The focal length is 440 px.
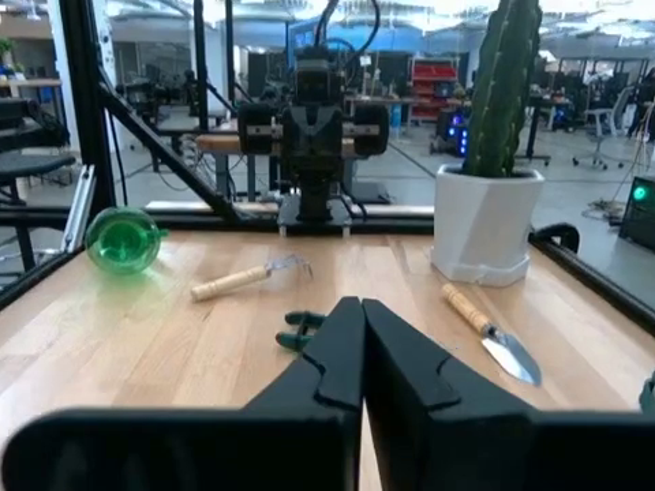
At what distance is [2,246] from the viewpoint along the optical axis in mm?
2815

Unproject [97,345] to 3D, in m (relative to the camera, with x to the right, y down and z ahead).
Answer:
(-0.222, 0.097, 0.423)

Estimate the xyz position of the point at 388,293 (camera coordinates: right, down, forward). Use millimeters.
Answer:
(75, 60, 551)

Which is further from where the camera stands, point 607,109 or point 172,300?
point 607,109

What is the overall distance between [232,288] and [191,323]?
0.272 ft

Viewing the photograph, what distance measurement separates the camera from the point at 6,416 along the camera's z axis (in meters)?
0.33

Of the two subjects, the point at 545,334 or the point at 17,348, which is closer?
the point at 17,348

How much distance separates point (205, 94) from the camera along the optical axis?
2263 millimetres

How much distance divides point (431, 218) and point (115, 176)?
57.2 cm

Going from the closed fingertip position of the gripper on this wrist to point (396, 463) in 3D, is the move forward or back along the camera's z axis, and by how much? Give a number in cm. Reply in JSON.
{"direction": "back", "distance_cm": 3.5}

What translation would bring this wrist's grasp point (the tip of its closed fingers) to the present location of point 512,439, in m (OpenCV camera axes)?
(0.007, -0.001, -0.070)

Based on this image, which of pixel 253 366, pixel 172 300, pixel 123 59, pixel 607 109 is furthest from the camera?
pixel 607 109

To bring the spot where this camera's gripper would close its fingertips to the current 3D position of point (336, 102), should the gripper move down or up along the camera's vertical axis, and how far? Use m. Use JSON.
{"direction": "up", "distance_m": 0.209}

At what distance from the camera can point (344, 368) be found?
0.229 ft

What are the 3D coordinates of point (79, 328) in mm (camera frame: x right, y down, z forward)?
(-256, 85, 451)

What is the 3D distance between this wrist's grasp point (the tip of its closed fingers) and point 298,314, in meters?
0.36

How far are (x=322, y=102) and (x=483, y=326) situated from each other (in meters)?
0.34

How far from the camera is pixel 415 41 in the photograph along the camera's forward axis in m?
4.97

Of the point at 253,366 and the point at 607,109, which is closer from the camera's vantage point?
the point at 253,366

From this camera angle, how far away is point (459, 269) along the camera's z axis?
0.59m

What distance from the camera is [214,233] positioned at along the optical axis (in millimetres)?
747

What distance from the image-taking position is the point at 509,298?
554mm

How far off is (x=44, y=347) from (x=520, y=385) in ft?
1.45

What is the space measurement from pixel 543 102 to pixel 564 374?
5.70 m

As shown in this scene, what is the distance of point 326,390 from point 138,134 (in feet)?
2.40

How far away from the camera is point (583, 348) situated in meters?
0.45

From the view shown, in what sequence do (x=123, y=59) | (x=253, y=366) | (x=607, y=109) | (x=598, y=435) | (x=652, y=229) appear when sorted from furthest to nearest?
1. (x=607, y=109)
2. (x=123, y=59)
3. (x=652, y=229)
4. (x=253, y=366)
5. (x=598, y=435)
